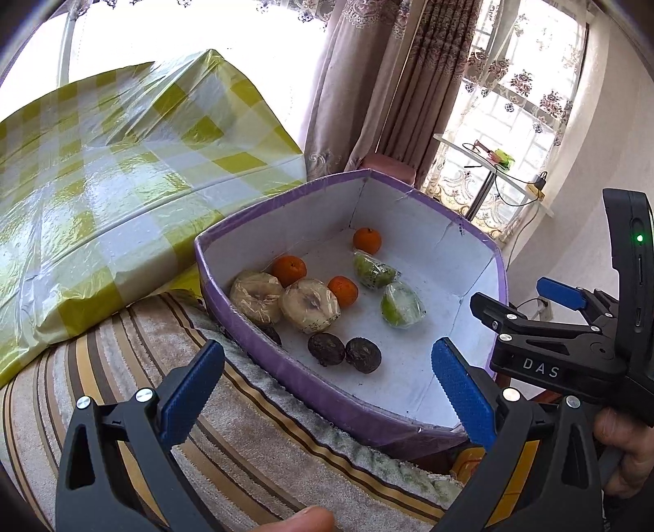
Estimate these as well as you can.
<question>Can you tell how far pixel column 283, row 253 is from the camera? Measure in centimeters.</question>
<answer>Its depth is about 32 cm.</answer>
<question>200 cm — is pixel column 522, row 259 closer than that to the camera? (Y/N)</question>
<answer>Y</answer>
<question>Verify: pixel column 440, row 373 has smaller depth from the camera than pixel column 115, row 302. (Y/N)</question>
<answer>Y</answer>
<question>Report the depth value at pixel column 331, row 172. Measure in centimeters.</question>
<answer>116 cm from the camera.</answer>
